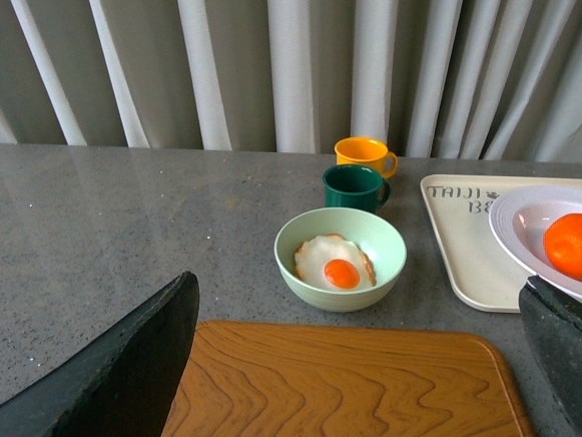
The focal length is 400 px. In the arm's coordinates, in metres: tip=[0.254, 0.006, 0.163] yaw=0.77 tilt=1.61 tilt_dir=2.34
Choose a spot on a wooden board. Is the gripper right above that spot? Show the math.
Wooden board: pixel (341, 382)
Where the gripper would land: below the image
Error right in the image ≈ 0.014 m
Error up in the image ≈ 0.132 m
Image right, in the arm's axes = (cos(yaw), sin(yaw)) = (cos(0.77), sin(0.77)) = (0.718, 0.696)
Image up, in the arm's axes = (-sin(yaw), cos(yaw)) = (-0.696, 0.718)
Move = error right × image right + error up × image up = 0.014 × (0.718, 0.696) + 0.132 × (-0.696, 0.718) = (-0.082, 0.105) m
Target = tip + move = (0.254, 0.006) + (-0.082, 0.105) = (0.172, 0.111) m
Distance to move = √((-0.082)² + 0.105²) = 0.133 m
Lined up (within 0.02 m)? 0.133 ≥ 0.02, so no
